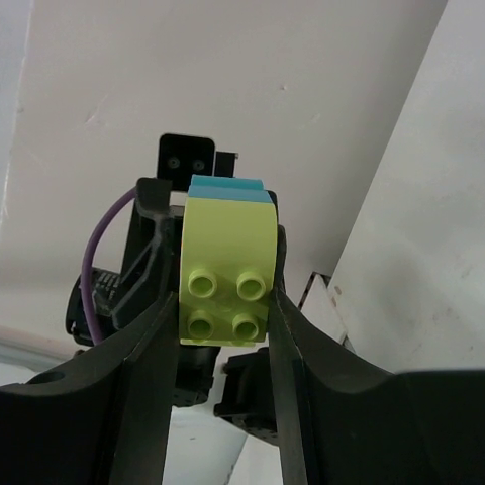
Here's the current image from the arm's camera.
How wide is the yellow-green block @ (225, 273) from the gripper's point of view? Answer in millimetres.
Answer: roughly 31 millimetres
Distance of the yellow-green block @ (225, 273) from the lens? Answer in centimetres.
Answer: roughly 13.4 centimetres
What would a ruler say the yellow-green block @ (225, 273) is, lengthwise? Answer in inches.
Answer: roughly 2.0 inches
